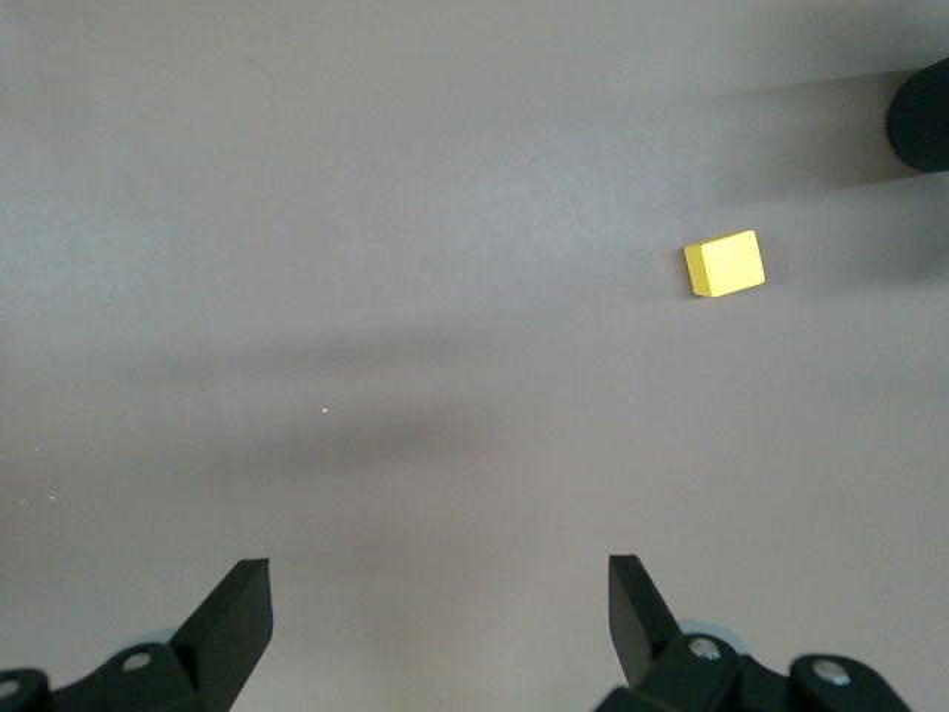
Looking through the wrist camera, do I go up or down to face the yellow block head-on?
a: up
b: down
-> a
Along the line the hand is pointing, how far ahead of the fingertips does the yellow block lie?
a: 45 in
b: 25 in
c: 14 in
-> c
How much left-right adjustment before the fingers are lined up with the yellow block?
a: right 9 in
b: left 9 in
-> a
